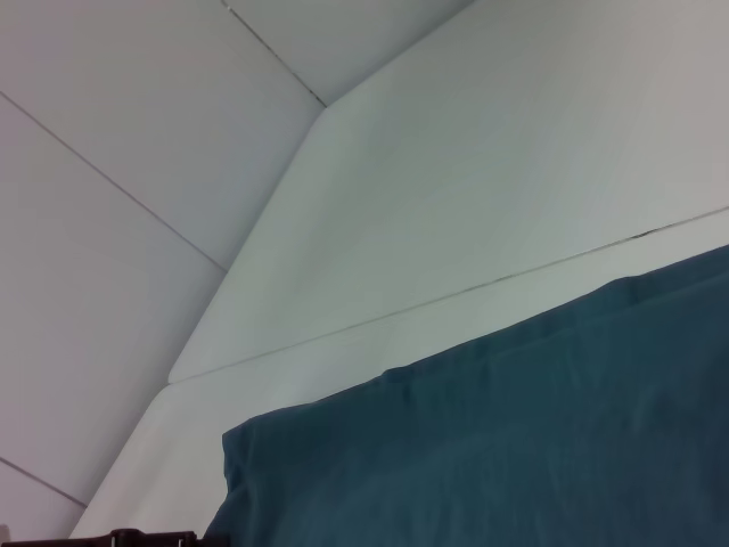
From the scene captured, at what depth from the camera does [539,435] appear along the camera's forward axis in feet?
1.272

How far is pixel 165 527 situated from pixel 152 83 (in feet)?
2.215

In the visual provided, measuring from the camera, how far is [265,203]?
114.9 centimetres

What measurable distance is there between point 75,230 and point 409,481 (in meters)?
0.688

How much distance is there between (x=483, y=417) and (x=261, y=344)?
39.8 centimetres

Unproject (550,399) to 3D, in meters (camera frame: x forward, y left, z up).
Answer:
(0.398, -0.103, -0.071)

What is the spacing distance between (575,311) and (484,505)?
0.131 metres

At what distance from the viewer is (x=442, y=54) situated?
961mm

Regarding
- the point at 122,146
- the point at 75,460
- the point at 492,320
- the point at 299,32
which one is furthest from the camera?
the point at 299,32

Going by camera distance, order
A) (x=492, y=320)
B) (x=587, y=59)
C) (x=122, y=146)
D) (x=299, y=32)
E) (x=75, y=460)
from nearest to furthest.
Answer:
(x=492, y=320), (x=587, y=59), (x=75, y=460), (x=122, y=146), (x=299, y=32)

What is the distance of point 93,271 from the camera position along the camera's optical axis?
0.951 metres

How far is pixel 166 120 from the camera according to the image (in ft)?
3.483

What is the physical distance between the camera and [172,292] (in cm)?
101.5

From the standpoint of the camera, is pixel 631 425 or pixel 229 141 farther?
pixel 229 141

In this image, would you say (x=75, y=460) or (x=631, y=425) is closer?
(x=631, y=425)

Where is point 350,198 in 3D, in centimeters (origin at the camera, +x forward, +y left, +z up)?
(86.6, 2.6, 9.8)

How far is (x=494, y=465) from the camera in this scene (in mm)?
399

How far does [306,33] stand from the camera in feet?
3.755

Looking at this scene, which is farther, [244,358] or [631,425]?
[244,358]

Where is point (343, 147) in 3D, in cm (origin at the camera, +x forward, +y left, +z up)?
(103.1, 4.1, 19.3)

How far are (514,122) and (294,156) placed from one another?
0.606 meters

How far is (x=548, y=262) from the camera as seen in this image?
1.586ft
